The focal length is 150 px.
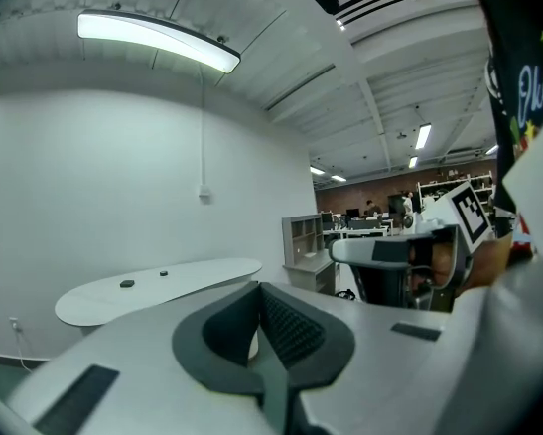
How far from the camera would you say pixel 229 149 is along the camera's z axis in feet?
4.638

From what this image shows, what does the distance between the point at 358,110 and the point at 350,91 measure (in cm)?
52.6

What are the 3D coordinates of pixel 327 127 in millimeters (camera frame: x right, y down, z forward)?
(1083, -1691, 2487)

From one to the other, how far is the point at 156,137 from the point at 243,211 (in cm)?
104.6

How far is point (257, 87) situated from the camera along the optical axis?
4.757 ft

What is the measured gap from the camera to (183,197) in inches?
42.51

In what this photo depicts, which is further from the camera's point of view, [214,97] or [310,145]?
[310,145]

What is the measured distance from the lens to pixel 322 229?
2349 mm

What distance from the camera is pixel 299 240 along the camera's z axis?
197.1 centimetres

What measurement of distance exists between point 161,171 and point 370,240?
1317 millimetres

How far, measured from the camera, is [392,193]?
4.726 meters

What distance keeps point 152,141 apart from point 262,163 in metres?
1.188

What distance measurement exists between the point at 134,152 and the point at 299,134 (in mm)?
2459

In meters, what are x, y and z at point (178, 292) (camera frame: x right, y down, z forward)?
(-0.430, 0.360, 0.588)

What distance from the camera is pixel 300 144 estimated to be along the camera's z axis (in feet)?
7.924

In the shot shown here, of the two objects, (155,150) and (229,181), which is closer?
(155,150)

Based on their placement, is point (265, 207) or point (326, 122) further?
point (326, 122)

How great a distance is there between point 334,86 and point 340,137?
5.742 ft

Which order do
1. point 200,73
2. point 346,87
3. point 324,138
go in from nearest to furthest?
point 200,73, point 346,87, point 324,138

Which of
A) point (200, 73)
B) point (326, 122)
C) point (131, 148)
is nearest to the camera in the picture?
point (131, 148)

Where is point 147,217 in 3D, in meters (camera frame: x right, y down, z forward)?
(-0.898, 0.008, 0.882)

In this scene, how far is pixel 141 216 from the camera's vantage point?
85.1 cm

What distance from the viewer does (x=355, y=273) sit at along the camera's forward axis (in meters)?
0.154
